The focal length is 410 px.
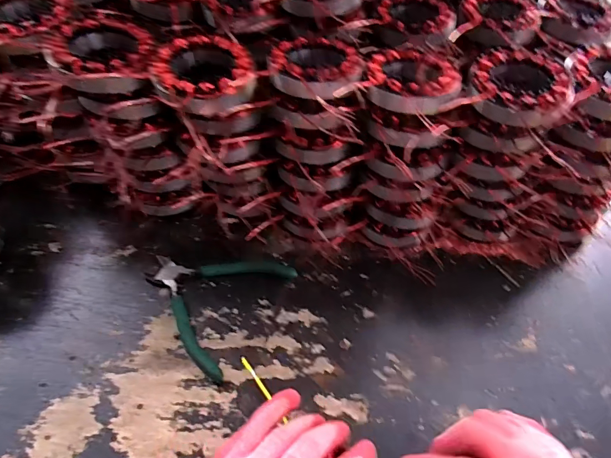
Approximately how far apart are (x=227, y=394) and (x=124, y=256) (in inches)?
7.82

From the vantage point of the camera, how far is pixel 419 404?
1.152ft

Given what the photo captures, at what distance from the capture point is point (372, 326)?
0.405m

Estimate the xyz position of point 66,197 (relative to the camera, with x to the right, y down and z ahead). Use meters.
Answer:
(-0.269, -0.036, 0.492)

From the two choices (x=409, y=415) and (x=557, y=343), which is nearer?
(x=409, y=415)

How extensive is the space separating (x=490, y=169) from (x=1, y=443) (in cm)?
47.1

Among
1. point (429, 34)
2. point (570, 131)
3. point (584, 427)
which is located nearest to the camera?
point (584, 427)

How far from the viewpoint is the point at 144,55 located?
37.3 centimetres

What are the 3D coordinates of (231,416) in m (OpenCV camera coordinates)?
(-0.060, 0.157, 0.348)

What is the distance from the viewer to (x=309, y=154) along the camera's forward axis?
15.77 inches

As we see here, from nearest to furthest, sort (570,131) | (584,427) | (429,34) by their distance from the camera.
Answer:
(584,427), (570,131), (429,34)

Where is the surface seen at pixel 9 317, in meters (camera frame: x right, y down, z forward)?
(-0.285, 0.087, 0.425)

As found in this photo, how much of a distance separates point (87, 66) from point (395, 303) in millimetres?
353

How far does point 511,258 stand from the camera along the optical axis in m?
0.447

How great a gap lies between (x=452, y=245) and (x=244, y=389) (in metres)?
0.276

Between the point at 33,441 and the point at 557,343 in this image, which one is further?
the point at 557,343

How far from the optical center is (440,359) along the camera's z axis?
38.0cm

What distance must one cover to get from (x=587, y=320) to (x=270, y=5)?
1.539 ft

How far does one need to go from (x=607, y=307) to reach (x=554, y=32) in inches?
12.23

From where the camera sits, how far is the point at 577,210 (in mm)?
424

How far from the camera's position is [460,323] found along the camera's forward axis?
1.330 feet

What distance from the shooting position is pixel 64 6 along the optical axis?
406 millimetres

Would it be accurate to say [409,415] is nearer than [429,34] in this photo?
Yes
